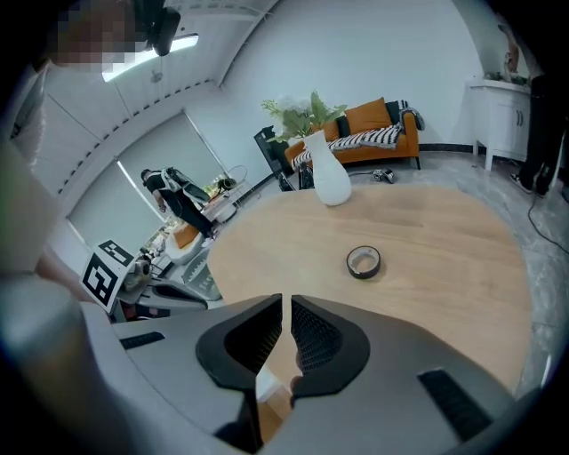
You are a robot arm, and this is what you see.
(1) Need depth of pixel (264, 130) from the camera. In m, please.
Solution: Roughly 2.046 meters.
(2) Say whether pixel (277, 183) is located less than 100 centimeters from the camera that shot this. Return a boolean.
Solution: False
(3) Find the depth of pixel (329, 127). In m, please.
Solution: Maybe 1.521 meters.
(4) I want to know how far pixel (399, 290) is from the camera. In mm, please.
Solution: 150 millimeters.
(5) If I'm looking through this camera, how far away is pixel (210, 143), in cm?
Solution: 231.7 centimeters.
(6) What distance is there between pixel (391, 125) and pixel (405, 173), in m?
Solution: The distance is about 0.591 meters.
